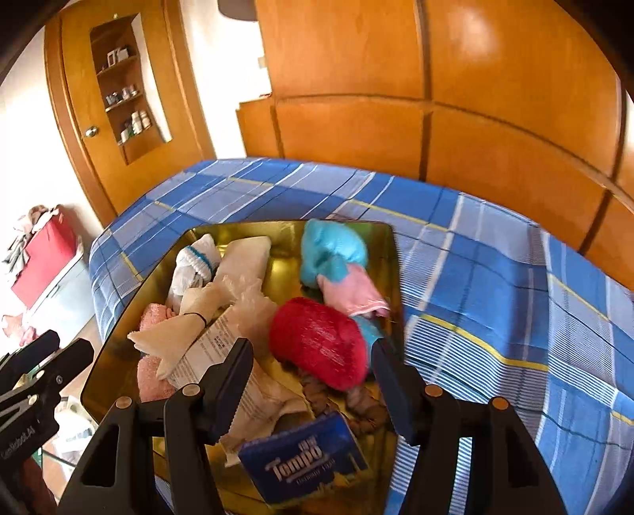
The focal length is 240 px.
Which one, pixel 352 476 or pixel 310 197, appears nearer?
pixel 352 476

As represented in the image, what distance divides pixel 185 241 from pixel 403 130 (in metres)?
0.416

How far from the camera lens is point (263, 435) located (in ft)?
0.470

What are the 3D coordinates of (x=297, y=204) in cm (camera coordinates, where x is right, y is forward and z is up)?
(-2.3, 39.2, 12.0)

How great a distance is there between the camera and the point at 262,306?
20.2 cm

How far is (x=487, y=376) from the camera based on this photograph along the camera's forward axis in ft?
0.534

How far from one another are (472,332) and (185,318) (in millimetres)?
264

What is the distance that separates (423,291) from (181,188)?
627 millimetres

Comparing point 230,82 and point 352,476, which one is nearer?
point 352,476

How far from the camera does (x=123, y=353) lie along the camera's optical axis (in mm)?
198

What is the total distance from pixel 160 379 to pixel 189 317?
6.1 cm

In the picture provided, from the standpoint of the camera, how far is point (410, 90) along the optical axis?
30.5 centimetres

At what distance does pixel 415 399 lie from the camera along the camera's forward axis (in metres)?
0.071

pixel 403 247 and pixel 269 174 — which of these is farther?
pixel 269 174

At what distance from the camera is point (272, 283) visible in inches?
10.88

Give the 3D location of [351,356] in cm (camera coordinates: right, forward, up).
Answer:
(2.7, 15.9, -5.4)

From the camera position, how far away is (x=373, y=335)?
0.544 ft

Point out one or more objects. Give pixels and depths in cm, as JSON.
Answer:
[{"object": "red plush", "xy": [320, 340], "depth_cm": 17.2}, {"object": "turquoise plush", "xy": [333, 249], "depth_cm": 21.3}, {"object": "blue Tempo tissue pack", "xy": [304, 459], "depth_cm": 11.5}, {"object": "gold metal tray", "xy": [119, 356], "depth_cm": 19.3}, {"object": "blue plaid bed", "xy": [495, 277], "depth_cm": 23.2}, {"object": "folded white cloth", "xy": [174, 336], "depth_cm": 16.9}]
